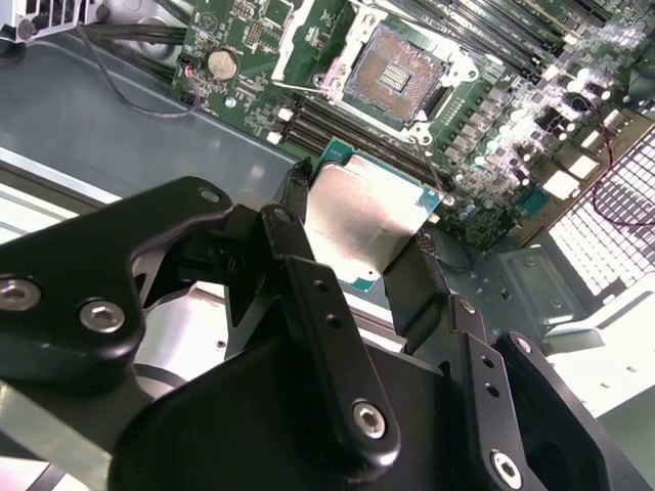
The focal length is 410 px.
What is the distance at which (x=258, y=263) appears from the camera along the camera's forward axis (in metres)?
0.105

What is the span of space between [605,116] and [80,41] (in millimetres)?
381

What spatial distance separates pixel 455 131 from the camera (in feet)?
1.027

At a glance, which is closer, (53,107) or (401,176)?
(401,176)

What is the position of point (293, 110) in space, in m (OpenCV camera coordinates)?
(-0.024, -0.097, 0.297)

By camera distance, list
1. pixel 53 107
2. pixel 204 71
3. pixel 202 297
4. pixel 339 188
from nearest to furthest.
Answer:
pixel 339 188
pixel 53 107
pixel 204 71
pixel 202 297

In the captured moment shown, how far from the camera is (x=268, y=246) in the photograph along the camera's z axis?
0.330 ft

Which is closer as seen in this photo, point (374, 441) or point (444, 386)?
point (374, 441)

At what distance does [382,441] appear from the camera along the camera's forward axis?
0.061 metres

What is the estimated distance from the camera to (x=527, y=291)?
28.5 cm

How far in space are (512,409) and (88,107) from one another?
27.0cm

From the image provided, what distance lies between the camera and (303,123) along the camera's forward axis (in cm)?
31.2

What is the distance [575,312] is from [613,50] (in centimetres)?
18.3

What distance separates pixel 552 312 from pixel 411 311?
0.174 metres

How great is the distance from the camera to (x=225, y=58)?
28.3 centimetres

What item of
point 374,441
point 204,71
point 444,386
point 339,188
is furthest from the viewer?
point 204,71

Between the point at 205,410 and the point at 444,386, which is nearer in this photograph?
the point at 205,410

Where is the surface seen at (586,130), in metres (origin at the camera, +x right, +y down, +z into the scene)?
(0.196, -0.085, 0.301)

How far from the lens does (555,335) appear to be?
249mm

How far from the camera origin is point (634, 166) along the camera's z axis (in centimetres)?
27.5

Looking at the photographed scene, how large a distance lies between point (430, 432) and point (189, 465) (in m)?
0.045

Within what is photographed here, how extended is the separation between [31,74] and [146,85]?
7.5cm

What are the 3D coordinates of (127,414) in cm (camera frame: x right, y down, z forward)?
(-3.0, 2.6, 6.0)
